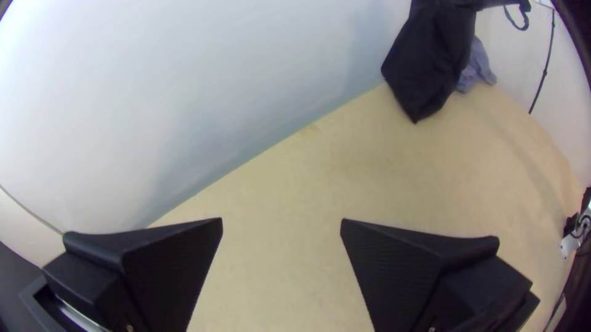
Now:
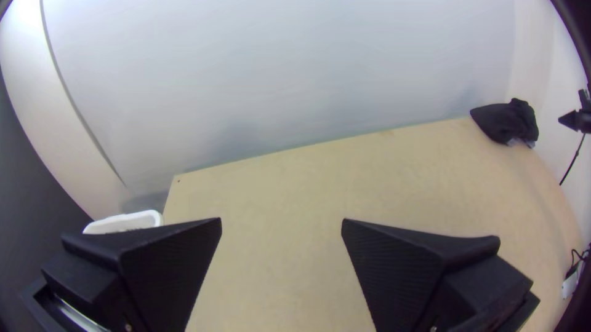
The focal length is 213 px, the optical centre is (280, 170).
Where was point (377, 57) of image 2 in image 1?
[273, 42]
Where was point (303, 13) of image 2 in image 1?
[166, 33]
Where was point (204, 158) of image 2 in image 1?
[144, 210]
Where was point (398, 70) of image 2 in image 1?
[304, 47]
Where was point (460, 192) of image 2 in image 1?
[411, 182]
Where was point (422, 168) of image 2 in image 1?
[357, 163]
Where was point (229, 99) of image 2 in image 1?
[136, 153]
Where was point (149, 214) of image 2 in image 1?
hidden
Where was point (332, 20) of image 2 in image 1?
[203, 25]
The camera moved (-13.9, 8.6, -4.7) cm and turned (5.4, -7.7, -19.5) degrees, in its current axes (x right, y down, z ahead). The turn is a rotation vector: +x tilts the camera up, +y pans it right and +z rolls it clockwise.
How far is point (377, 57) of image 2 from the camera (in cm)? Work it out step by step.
Match in image 1: (273, 42)
Lens distortion: too large to triangulate
Estimated depth ≈ 49.3 cm
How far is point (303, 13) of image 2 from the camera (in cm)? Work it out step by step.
Match in image 1: (166, 33)
Lens distortion: too large to triangulate
Estimated depth ≈ 41.0 cm
